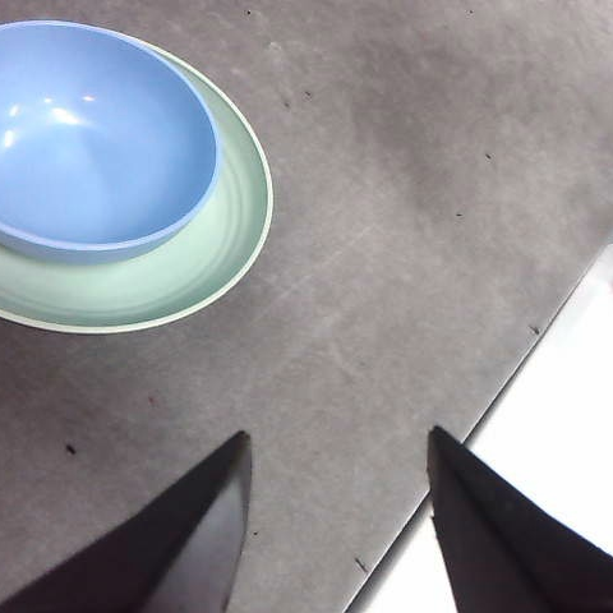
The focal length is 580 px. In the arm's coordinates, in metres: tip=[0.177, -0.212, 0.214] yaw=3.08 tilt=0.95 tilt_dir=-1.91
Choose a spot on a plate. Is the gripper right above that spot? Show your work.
Plate: at (199, 263)
Going straight down, the gripper lands at: (201, 564)
Offset right in the image ≈ -0.024 m
Offset up in the image ≈ 0.154 m
Image right, in the arm's axes = (cos(yaw), sin(yaw)) = (cos(3.08), sin(3.08)) = (-0.998, 0.062)
Image up, in the arm's axes = (-sin(yaw), cos(yaw)) = (-0.062, -0.998)
Move = offset right · image right + offset up · image up = -0.024 · (-0.998, 0.062) + 0.154 · (-0.062, -0.998) = (0.014, -0.155) m
Target = tip + move = (0.177, -0.212) + (0.014, -0.155) = (0.191, -0.367) m
Distance to move = √(0.014² + (-0.155)²) = 0.156 m
Lined up (within 0.02 m)? 0.156 ≥ 0.02, so no
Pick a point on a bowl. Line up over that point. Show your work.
Bowl: at (64, 128)
Going straight down, the gripper lands at: (201, 564)
Offset right in the image ≈ -0.109 m
Offset up in the image ≈ 0.223 m
Image right, in the arm's axes = (cos(yaw), sin(yaw)) = (cos(3.08), sin(3.08)) = (-0.998, 0.062)
Image up, in the arm's axes = (-sin(yaw), cos(yaw)) = (-0.062, -0.998)
Move = offset right · image right + offset up · image up = -0.109 · (-0.998, 0.062) + 0.223 · (-0.062, -0.998) = (0.095, -0.229) m
Target = tip + move = (0.177, -0.212) + (0.095, -0.229) = (0.272, -0.441) m
Distance to move = √(0.095² + (-0.229)²) = 0.248 m
Lined up before the move (within 0.02 m)? 0.248 ≥ 0.02, so no
